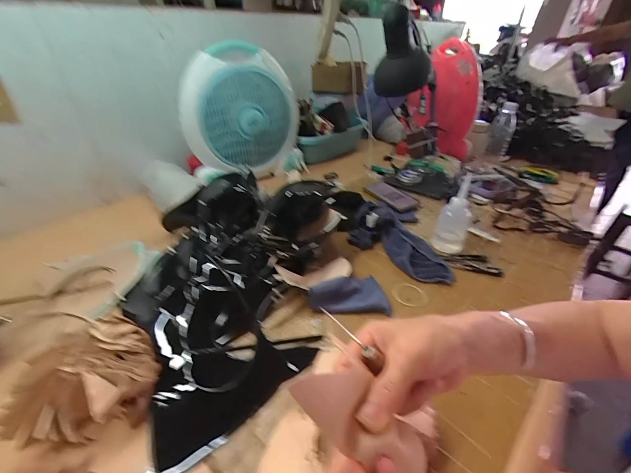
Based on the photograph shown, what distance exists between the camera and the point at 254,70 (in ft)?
2.540

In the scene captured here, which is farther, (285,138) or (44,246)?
(285,138)

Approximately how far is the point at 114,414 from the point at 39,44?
743 millimetres

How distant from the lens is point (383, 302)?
51.5 centimetres

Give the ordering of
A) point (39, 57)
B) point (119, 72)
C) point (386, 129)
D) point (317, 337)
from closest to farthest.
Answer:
point (317, 337) → point (39, 57) → point (119, 72) → point (386, 129)

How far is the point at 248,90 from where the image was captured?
0.779m

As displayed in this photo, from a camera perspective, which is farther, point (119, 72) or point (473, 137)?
point (473, 137)

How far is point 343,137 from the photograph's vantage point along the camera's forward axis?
41.21 inches

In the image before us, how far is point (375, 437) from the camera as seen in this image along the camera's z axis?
0.623 ft

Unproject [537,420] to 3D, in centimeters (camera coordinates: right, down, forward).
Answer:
(27.8, 23.1, 36.2)

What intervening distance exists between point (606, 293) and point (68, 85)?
2.336m

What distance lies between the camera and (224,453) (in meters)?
0.344

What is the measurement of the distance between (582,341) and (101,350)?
1.820 ft

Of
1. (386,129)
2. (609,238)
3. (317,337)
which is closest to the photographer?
(317,337)

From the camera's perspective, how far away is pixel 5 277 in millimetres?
560

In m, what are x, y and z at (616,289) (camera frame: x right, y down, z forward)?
(1.558, 0.275, 1.494)

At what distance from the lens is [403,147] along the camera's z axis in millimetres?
1109

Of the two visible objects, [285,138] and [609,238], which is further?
[609,238]

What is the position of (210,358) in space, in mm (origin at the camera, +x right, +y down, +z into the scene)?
(-153, 177, 418)

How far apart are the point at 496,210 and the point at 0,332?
3.433 feet

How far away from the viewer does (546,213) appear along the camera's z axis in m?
0.747

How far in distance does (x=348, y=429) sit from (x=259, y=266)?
0.380m

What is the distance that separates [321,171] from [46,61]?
71.6 centimetres
